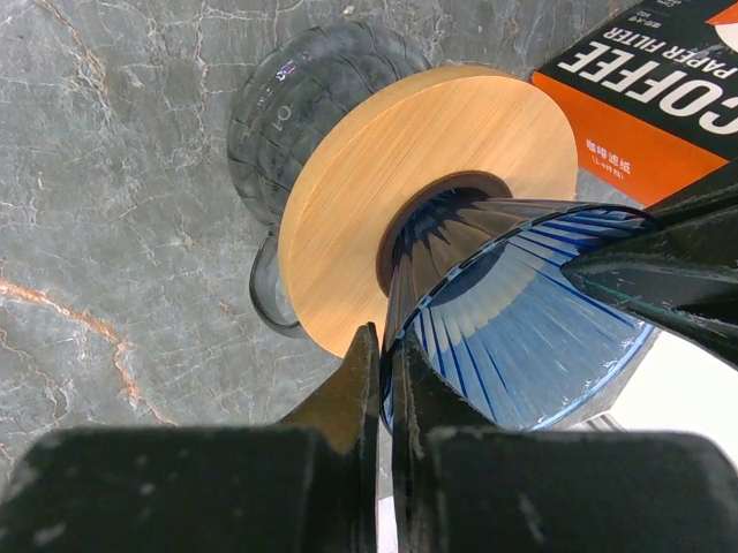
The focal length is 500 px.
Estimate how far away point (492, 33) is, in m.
0.262
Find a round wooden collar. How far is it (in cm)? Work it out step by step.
Location: (461, 120)
Edges: (282, 282), (545, 94)
Apparent span = √((545 − 282)² + (282 − 94)²) = 323 px
Physical span ≈ 10.5 cm
Depth = focal length × physical span ÷ apparent span = 500 × 10.5 ÷ 323 = 16.3 cm
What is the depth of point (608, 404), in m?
0.703
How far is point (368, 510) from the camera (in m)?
0.057
